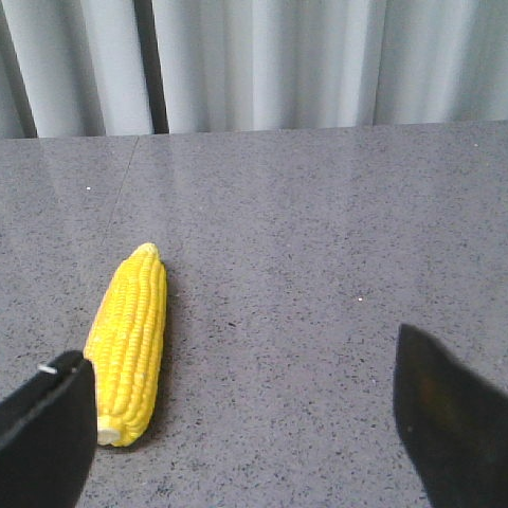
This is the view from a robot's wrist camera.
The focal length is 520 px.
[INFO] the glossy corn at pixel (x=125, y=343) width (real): 0.047 m.
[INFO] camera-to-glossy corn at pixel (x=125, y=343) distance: 0.329 m.
